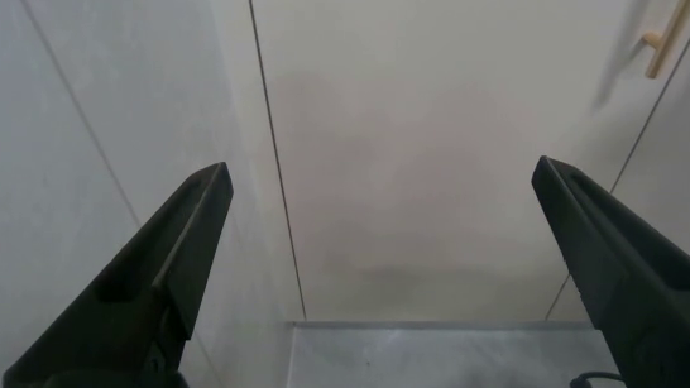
How far do you reckon the spot at 667,127 is from the spot at 402,190? Use inches. Round it. Leave out the unit. -> 12
Is it the case that the spot at 614,334 lies farther from the camera than the spot at 569,121? Yes or no? -> No.
Find the depth of the spot at 110,125. Use inches. Round it. Leave out the unit. -> 9
How far is the spot at 667,127 from me, looking through this camera? Use inches. Round it. Leave out the unit. -> 17
From the camera's point of view, is the spot at 339,295 more than 61 inches away? Yes or no? -> No.
For this image, determine the depth of the spot at 402,190. Use inches. Round it. Leave out the unit. -> 19
The spot at 66,3 — depth? Use inches. Round it. Leave out the unit. -> 7
